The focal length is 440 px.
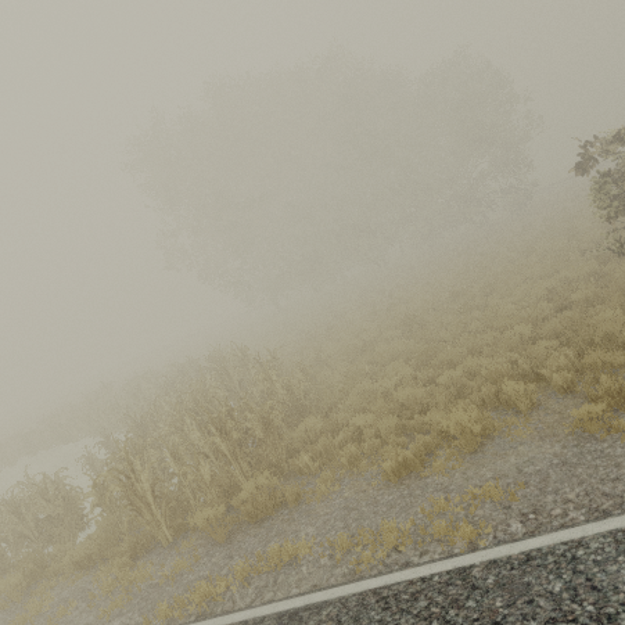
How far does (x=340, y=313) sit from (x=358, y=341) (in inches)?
368

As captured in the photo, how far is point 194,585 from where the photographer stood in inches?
235

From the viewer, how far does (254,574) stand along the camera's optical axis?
5.59m

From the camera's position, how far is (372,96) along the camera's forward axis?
1306 inches

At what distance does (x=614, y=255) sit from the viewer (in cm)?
1324

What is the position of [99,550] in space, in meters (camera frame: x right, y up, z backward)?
(-3.96, -4.43, -7.80)

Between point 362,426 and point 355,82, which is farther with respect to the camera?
point 355,82

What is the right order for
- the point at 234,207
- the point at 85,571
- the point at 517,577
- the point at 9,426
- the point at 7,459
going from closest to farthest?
the point at 517,577 < the point at 85,571 < the point at 7,459 < the point at 234,207 < the point at 9,426

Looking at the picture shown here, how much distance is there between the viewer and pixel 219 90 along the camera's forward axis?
1296 inches

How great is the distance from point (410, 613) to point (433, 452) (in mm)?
3043

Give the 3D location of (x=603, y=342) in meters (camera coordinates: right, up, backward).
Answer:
(5.18, -0.57, -7.87)

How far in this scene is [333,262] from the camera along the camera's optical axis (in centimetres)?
3440

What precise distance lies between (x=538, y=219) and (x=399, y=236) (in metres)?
15.0

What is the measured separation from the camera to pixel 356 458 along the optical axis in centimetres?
751

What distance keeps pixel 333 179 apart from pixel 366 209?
5338 mm

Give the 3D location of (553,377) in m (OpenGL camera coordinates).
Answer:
(3.94, -1.08, -7.17)

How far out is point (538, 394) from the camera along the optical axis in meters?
7.46

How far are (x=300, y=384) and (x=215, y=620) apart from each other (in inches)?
253

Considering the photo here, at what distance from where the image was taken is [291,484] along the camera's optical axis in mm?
7455

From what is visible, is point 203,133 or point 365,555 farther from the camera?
point 203,133

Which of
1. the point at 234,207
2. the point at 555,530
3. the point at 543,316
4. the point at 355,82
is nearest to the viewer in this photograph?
the point at 555,530

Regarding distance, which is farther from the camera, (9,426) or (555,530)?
(9,426)
